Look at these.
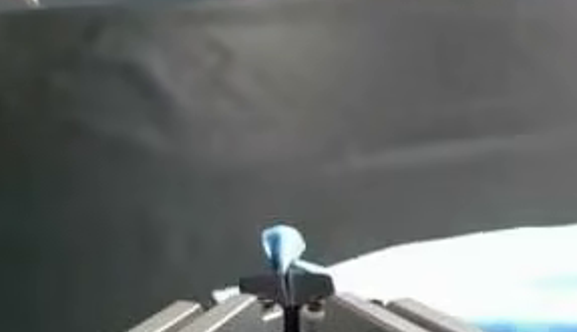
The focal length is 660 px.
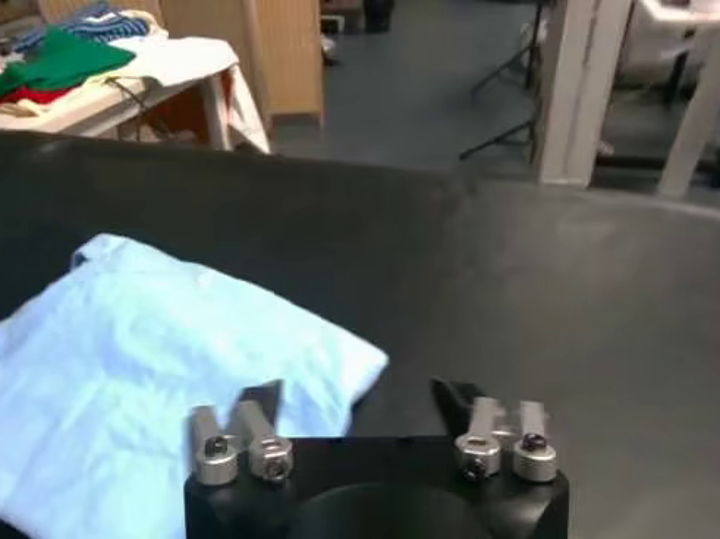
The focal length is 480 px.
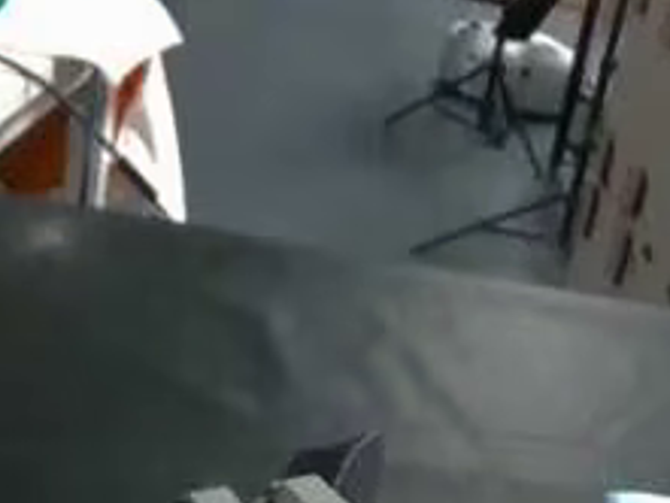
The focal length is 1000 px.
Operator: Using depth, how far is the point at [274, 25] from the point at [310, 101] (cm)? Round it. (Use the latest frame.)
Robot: 100 cm
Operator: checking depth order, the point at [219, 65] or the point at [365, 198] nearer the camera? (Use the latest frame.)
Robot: the point at [365, 198]
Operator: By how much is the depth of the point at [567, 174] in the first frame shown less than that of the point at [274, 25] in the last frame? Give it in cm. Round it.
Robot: 406 cm
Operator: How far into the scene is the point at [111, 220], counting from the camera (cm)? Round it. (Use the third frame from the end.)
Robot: 34 cm
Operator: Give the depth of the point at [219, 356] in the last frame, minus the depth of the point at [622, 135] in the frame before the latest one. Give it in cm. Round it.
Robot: -204 cm
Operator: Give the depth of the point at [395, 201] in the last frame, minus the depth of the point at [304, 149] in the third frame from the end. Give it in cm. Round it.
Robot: 251 cm
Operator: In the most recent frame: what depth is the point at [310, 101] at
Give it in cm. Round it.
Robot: 357 cm
